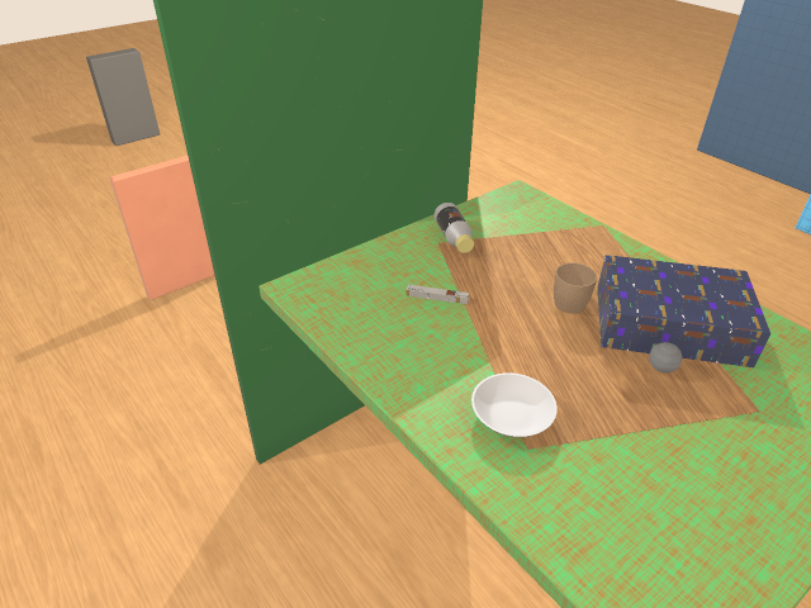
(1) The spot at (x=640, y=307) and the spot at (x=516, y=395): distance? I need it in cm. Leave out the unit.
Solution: 22.7
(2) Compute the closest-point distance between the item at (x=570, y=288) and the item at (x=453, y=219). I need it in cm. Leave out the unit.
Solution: 16.7
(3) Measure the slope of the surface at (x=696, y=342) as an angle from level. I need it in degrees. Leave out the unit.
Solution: 90
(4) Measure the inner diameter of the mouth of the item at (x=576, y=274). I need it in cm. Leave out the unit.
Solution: 5.9
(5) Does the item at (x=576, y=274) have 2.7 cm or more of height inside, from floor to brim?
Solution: Yes.
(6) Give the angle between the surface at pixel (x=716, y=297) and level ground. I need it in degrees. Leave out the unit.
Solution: 0
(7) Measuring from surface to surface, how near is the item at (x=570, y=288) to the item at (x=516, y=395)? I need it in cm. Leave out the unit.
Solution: 18.0
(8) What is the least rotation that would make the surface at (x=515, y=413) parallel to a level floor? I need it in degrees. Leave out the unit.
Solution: 0
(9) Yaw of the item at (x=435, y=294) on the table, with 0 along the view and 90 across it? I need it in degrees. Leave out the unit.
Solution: 78
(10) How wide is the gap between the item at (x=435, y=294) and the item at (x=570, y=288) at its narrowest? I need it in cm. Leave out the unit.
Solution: 13.3
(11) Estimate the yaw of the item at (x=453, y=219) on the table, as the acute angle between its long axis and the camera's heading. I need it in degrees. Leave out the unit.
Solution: 16
